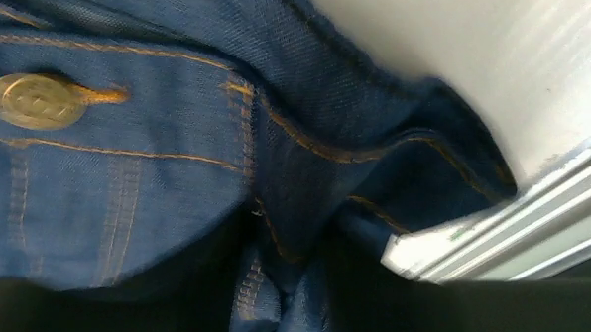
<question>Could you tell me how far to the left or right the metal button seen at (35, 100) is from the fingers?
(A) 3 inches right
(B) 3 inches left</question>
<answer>B</answer>
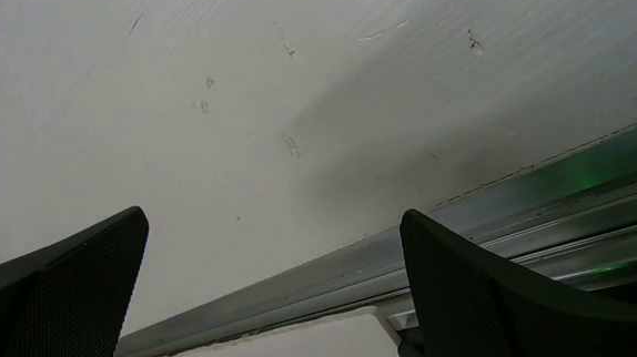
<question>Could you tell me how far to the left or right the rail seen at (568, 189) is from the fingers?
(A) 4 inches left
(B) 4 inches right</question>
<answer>B</answer>
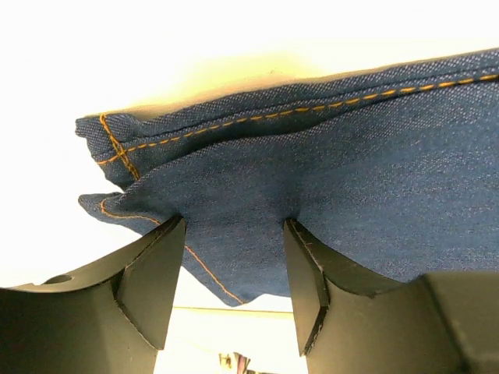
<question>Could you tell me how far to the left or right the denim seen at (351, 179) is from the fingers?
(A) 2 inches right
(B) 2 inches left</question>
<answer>A</answer>
